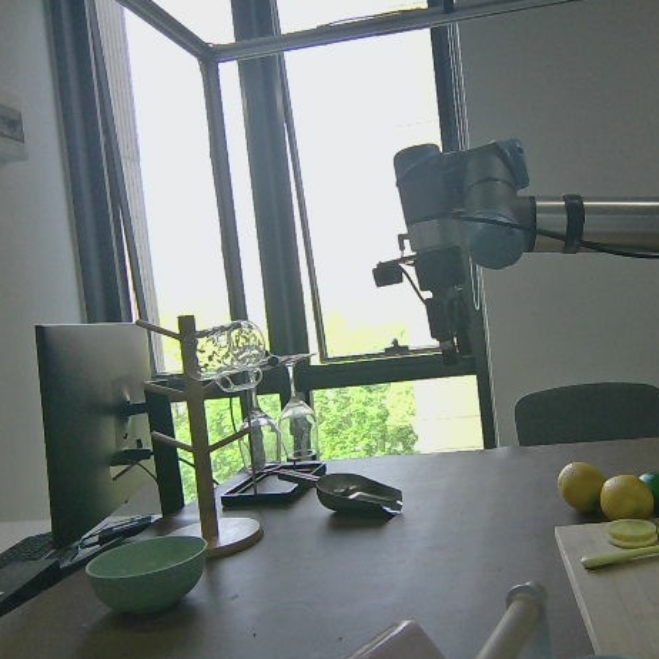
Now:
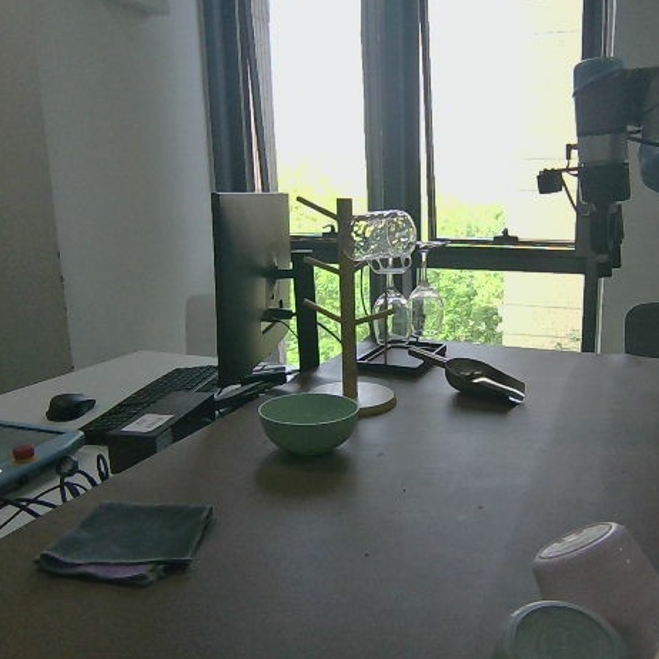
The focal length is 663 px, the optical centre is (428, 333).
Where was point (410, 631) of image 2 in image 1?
out of view
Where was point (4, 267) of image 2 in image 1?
out of view
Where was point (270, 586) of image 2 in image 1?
out of view
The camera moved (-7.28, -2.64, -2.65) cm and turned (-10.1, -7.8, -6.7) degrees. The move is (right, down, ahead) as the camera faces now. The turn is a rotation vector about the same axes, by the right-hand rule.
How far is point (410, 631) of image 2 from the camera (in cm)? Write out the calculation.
Same point in image 1: out of view, so can't triangulate
Estimated depth ≈ 58.7 cm
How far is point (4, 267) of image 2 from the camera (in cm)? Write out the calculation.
Same point in image 1: out of view, so can't triangulate
Estimated depth ≈ 245.0 cm
